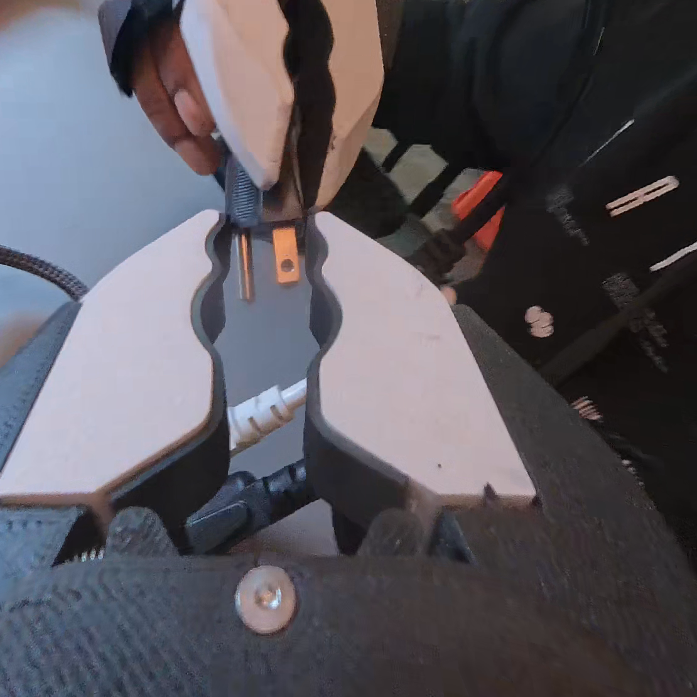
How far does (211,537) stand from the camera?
189mm

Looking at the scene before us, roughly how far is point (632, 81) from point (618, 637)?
1.130 feet

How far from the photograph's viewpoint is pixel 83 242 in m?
0.265

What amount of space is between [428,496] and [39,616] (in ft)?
0.146

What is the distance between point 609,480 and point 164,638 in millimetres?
57

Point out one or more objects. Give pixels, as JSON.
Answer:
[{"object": "labelled braided cord", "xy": [32, 264]}, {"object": "white cord", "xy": [260, 414]}]

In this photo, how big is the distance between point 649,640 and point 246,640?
40 mm

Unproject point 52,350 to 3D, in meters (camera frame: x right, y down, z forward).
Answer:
(-0.049, 0.000, 0.078)

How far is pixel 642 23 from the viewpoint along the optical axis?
1.016 ft

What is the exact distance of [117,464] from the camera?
0.066 m

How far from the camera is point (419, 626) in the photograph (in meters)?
0.056

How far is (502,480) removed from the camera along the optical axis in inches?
2.89

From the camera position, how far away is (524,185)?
0.361 m

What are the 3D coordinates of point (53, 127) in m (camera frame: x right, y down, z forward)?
(-0.200, -0.149, 0.292)

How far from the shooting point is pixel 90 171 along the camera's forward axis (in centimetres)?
29.2
